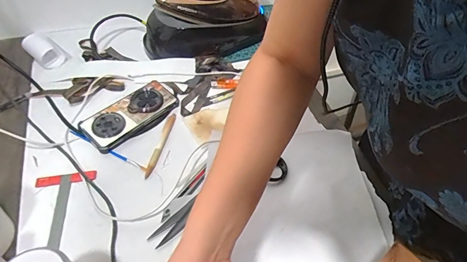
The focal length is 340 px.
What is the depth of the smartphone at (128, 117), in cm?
66.7
